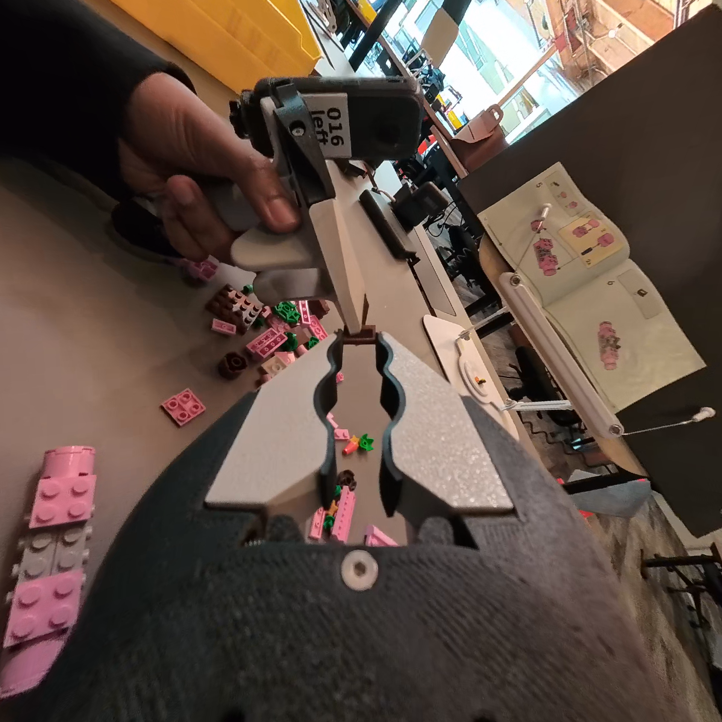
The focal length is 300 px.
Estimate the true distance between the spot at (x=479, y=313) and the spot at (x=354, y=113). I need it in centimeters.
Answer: approx. 346.4 cm
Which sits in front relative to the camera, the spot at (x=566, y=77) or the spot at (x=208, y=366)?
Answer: the spot at (x=208, y=366)
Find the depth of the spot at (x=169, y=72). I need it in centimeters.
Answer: approx. 16.8 cm
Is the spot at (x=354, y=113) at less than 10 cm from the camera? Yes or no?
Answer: no
